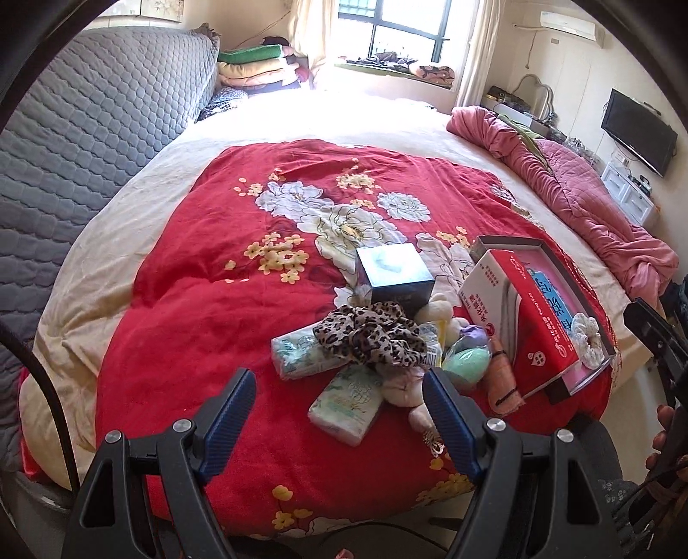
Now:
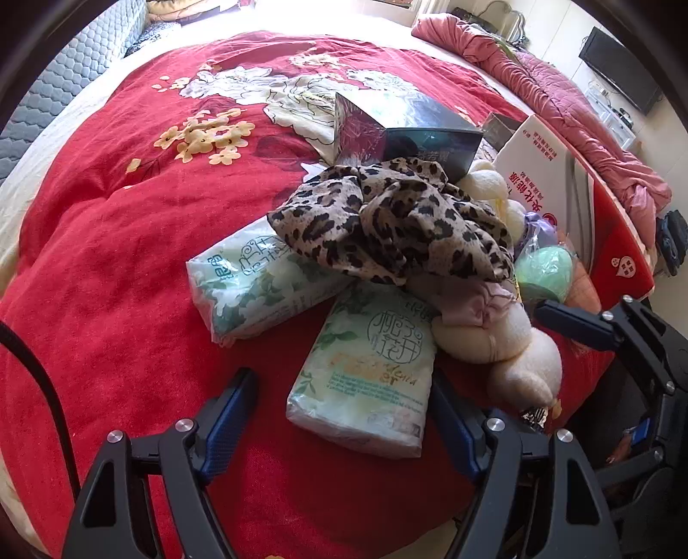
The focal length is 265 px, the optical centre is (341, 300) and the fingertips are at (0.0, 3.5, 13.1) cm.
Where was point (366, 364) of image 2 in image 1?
[344, 400]
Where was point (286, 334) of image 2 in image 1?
[312, 381]
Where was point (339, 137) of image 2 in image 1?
[357, 273]
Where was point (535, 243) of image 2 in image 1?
[462, 347]
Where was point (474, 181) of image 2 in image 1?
[428, 309]
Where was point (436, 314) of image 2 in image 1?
[382, 382]
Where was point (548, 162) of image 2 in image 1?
[492, 287]
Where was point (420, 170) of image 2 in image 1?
[387, 309]
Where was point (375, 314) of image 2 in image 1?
[353, 380]
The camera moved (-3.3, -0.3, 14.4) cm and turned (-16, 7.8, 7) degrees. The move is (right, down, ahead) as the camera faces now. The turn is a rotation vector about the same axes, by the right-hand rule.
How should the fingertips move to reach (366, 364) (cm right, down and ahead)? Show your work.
In image 1: (344, 400)
Lens distortion: small
Corrected for the turn = (344, 400) rotated by (16, -7.8, -7) degrees = (316, 323)
Disparity in x = 316 - 366 = -50 px
Pixels from centre = 316 - 341 = -25 px
Depth = (focal length * move right - pixels from centre * move ahead) / disparity = (265 * (-3.3) - (-25) * 14.4) / (-50) = (-874.5 - (-360)) / (-50) = -514.5 / (-50) = 10.3 cm
Right of the camera = (x - centre x) * depth / focal length = (366 - 341) * 10.3 / 265 = 1.0 cm
Down from the camera = (y - centre y) * depth / focal length = (364 - 300) * 10.3 / 265 = 2.5 cm
Offset = (right, down, depth) - fingertips = (1.0, 2.5, 10.3) - (0.0, 3.5, 13.1) = (1.0, -1.0, -2.8) cm
Between the fingers? maybe
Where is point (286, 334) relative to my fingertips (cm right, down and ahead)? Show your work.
In image 1: (312, 381)
Lens distortion: too large to triangulate
Depth by eye ≈ 11.9 cm
Right of the camera = (x - centre x) * depth / focal length = (286 - 341) * 11.9 / 265 = -2.5 cm
Down from the camera = (y - centre y) * depth / focal length = (334 - 300) * 11.9 / 265 = 1.5 cm
Offset = (right, down, depth) - fingertips = (-2.5, 1.5, 11.9) - (0.0, 3.5, 13.1) = (-2.5, -2.0, -1.2) cm
Between the fingers? no
